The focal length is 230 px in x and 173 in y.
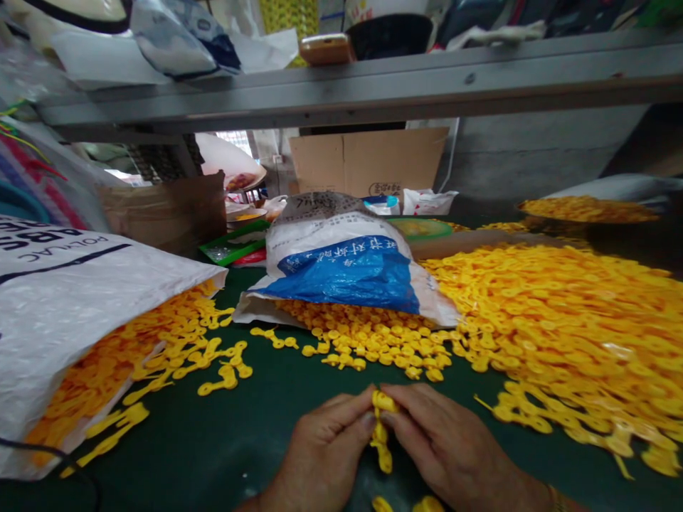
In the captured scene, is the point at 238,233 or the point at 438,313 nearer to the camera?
the point at 438,313

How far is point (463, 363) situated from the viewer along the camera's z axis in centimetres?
36.4

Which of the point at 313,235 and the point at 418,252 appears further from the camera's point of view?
the point at 418,252

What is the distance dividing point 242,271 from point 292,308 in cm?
29.3

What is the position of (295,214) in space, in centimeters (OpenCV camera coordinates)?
(-12.1, -14.1, 56.8)

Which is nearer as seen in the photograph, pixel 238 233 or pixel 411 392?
pixel 411 392

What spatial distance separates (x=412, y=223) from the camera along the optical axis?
954 mm

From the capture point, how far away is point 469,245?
0.66m

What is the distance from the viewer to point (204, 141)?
1.98 meters

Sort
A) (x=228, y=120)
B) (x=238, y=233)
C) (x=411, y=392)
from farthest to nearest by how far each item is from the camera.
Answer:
1. (x=238, y=233)
2. (x=228, y=120)
3. (x=411, y=392)

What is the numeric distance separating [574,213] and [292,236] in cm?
90.9

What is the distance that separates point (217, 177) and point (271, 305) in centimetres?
54.5

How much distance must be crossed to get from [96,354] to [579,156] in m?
2.90

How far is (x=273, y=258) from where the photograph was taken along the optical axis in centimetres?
50.9

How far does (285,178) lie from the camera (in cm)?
223.8

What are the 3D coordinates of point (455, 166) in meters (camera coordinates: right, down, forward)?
(1.005, -1.060, 2.107)

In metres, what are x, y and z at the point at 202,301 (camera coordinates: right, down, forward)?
(-0.302, 0.130, 0.462)

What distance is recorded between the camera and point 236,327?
44.0 centimetres

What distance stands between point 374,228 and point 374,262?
0.364ft

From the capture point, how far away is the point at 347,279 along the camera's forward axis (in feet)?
1.12

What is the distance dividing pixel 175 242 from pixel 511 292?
73.9 centimetres

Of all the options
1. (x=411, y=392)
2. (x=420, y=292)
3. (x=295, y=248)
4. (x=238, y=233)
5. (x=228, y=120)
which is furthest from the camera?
(x=238, y=233)

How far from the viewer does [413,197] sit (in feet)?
6.88
